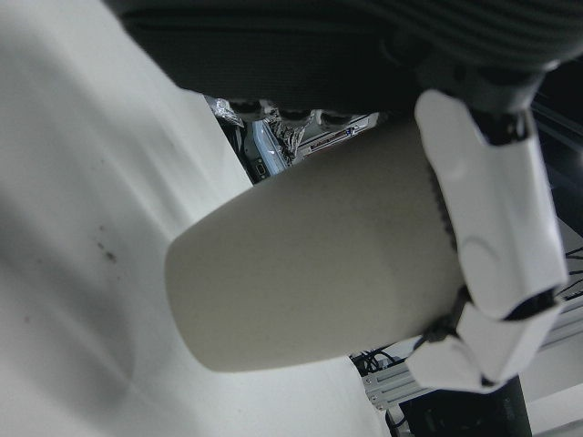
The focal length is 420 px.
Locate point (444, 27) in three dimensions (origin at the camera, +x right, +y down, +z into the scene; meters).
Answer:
(0.022, -0.028, 0.062)

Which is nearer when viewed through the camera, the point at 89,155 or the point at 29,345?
the point at 29,345

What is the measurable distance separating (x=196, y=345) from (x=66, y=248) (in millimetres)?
57

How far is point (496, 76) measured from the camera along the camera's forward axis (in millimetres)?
66

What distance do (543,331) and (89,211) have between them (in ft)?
0.51

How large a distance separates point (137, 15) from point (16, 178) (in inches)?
3.39

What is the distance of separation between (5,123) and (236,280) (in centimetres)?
9.6

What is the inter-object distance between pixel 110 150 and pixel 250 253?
12.2 cm

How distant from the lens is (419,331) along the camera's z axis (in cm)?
11.1

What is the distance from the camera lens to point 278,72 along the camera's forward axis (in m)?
0.09

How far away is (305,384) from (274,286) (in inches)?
11.25

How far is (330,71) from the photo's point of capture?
0.09 m

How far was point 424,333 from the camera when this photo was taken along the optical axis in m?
0.11

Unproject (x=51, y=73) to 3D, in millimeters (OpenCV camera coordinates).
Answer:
(-103, -61, 179)

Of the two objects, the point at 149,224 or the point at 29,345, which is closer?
the point at 29,345

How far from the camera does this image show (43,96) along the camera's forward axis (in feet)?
0.54

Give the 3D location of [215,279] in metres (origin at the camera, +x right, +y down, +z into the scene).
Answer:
(-0.022, 0.018, 0.120)

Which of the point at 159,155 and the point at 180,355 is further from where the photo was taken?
the point at 159,155

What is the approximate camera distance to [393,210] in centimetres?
10.2

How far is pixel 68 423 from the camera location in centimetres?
11.5

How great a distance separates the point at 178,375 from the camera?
17.7 cm

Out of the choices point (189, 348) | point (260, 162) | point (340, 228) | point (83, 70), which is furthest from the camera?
point (260, 162)

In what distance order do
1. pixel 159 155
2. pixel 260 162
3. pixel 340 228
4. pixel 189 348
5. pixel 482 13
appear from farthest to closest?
pixel 260 162, pixel 159 155, pixel 189 348, pixel 340 228, pixel 482 13
